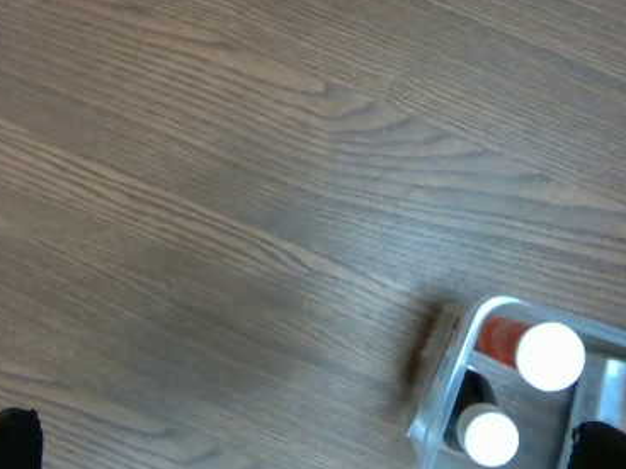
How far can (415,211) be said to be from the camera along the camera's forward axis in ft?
1.377

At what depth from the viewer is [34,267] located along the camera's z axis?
0.406 m

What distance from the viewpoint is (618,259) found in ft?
1.395

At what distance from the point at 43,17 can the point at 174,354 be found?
10.74 inches

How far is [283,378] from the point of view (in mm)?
409

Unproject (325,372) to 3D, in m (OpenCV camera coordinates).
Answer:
(0.009, 0.104, 0.411)

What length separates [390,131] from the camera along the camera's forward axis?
0.422 metres

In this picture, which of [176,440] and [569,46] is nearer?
[176,440]

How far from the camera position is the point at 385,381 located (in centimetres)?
41.2

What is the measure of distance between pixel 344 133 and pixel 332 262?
98 millimetres

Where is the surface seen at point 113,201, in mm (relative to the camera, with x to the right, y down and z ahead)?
(-149, -25, 411)

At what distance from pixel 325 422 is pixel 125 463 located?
0.152m

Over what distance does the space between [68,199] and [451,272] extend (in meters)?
0.292

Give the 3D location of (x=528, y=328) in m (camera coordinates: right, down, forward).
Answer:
(0.110, 0.048, 0.282)

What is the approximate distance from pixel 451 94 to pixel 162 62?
221 millimetres

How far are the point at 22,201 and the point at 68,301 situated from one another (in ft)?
0.271

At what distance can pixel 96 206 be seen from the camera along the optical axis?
41.0cm

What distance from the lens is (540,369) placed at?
0.278m

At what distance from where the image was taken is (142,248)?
0.410m
